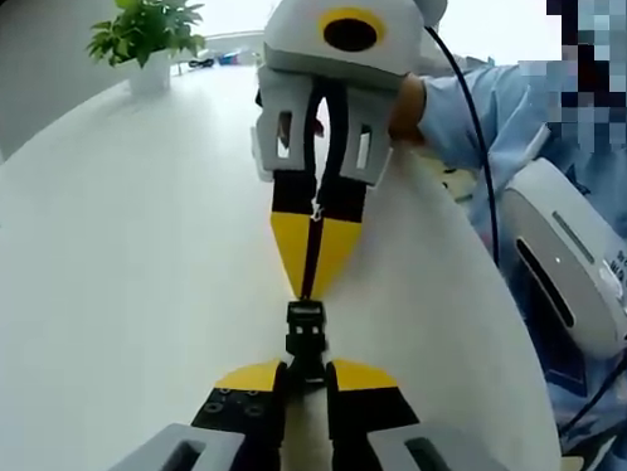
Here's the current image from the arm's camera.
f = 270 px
the spot at pixel (x=429, y=98)/the white counter at (x=98, y=287) closer to camera: The white counter at (x=98, y=287).
nearer of the black buckle at (x=305, y=331) and the spot at pixel (x=107, y=231): The black buckle at (x=305, y=331).
nearer item, the spot at pixel (x=319, y=372) vs the spot at pixel (x=286, y=244): The spot at pixel (x=319, y=372).
the spot at pixel (x=268, y=321) ↔ the white counter at (x=98, y=287) distance: 5.5 inches.
depth order the spot at pixel (x=268, y=321) vs the spot at pixel (x=189, y=194) - farther: The spot at pixel (x=189, y=194).
depth to the spot at pixel (x=356, y=353): 5.6 inches.
